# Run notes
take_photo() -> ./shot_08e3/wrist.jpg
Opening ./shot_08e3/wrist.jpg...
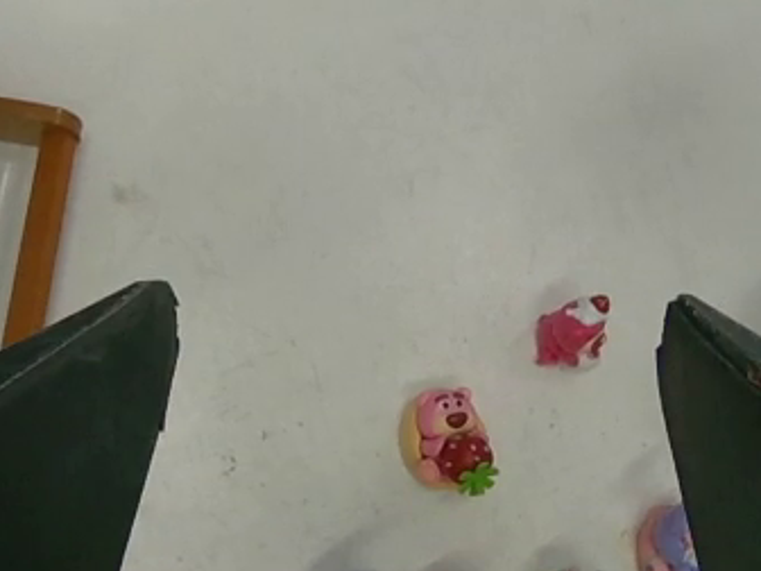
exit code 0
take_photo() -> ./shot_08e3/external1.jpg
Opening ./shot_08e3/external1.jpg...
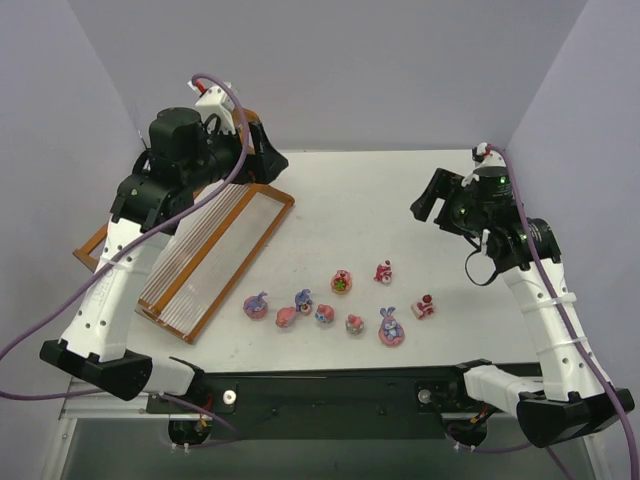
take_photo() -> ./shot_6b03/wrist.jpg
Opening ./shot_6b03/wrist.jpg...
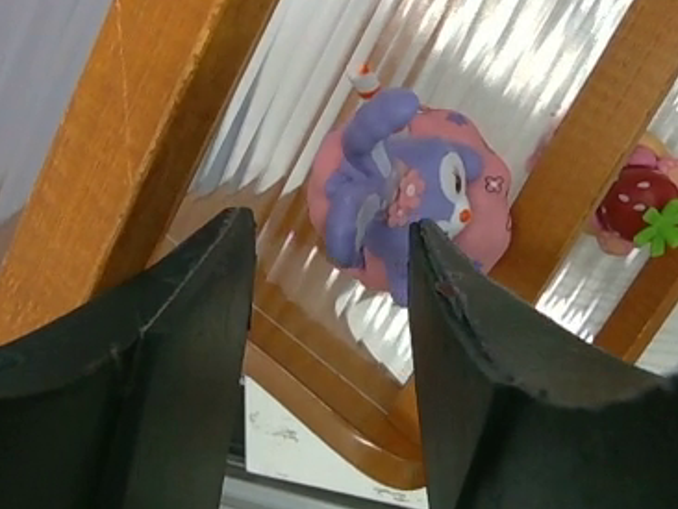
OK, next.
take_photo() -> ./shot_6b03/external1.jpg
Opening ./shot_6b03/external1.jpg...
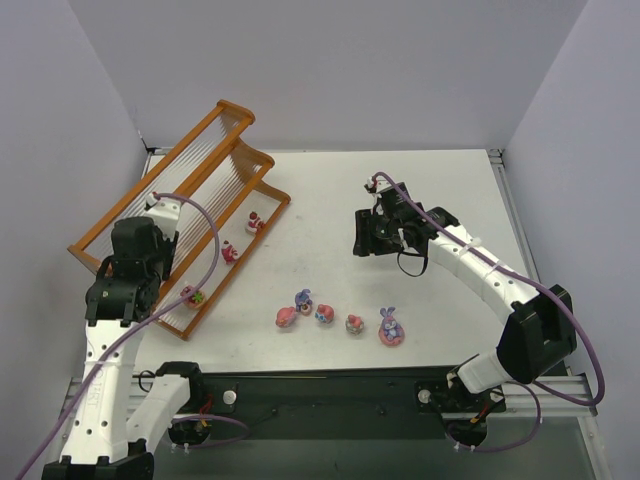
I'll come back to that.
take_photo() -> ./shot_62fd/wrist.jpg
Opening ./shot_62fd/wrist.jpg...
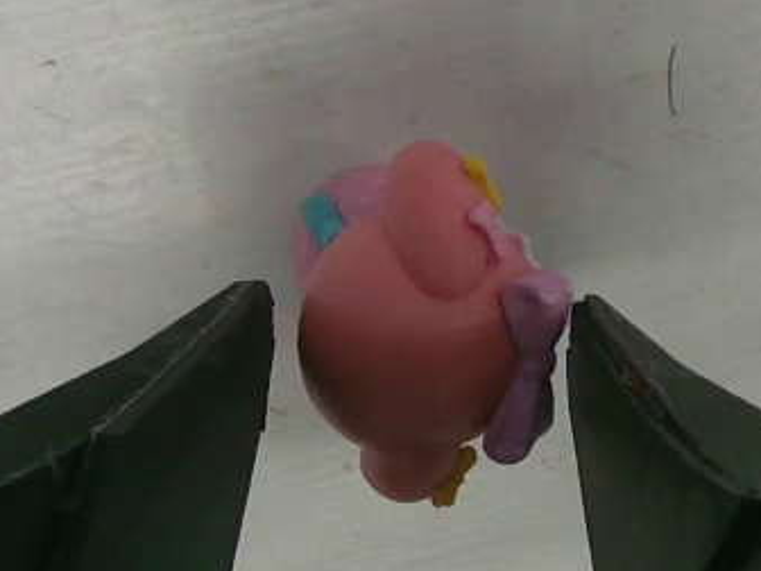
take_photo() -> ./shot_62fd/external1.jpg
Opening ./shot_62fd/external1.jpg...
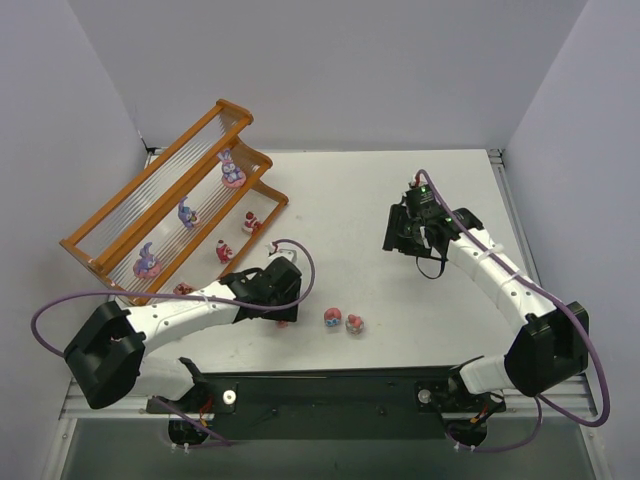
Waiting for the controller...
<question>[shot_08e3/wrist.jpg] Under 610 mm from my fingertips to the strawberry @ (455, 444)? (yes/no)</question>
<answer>yes</answer>
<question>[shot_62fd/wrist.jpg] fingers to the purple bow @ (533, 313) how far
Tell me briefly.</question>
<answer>Approximately 26 mm.</answer>
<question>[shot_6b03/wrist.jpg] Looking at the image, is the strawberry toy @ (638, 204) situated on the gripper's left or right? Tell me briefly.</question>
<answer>That's right.</answer>
